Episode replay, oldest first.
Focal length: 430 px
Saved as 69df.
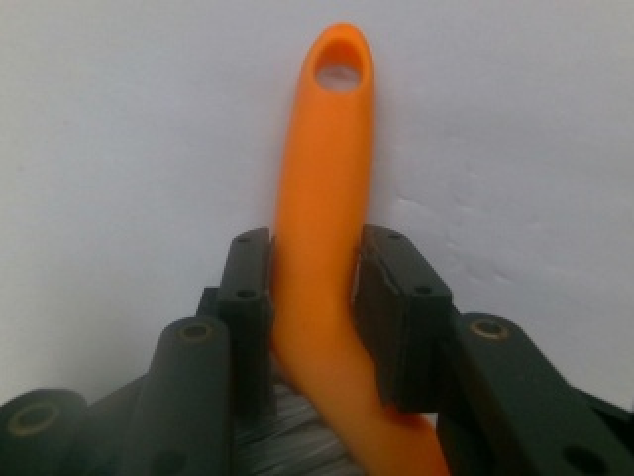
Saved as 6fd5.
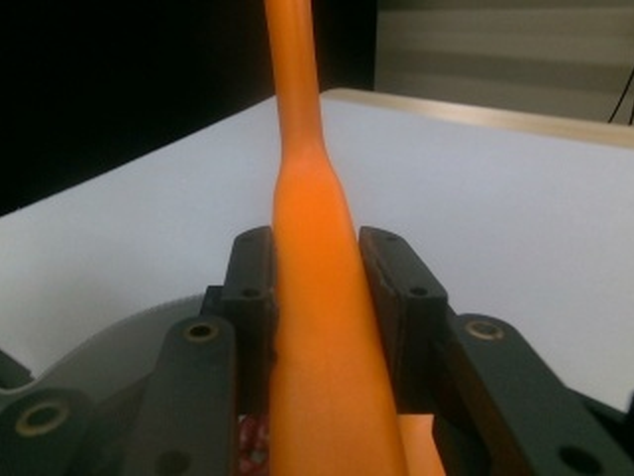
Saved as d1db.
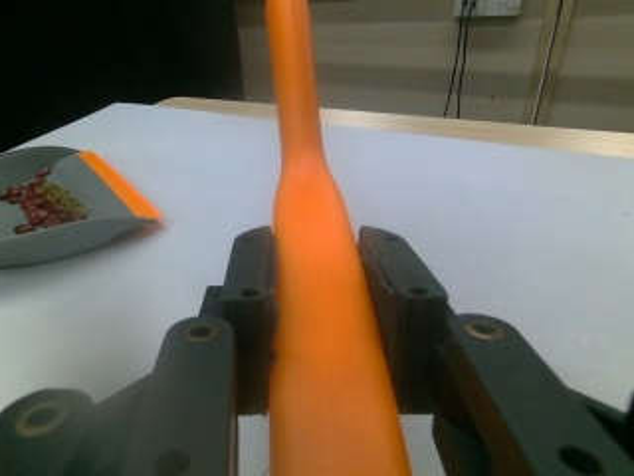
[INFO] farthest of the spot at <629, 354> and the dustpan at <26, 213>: The dustpan at <26, 213>
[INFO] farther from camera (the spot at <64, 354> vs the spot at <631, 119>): The spot at <631, 119>
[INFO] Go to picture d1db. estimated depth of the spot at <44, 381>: 0.189m
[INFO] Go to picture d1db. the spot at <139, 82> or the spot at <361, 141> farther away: The spot at <139, 82>
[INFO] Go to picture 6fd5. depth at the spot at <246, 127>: 0.454m
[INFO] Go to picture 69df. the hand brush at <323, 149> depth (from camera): 0.101m
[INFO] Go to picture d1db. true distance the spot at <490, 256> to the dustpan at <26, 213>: 0.331m
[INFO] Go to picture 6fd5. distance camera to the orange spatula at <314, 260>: 0.095m
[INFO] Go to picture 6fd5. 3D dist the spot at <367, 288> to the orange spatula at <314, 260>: 0.013m
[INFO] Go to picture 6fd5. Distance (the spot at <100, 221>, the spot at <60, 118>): 0.511m
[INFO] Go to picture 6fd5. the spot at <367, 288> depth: 0.093m
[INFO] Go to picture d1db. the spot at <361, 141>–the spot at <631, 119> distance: 1.235m
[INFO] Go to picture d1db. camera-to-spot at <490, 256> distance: 0.246m
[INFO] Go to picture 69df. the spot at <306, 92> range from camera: 0.116m
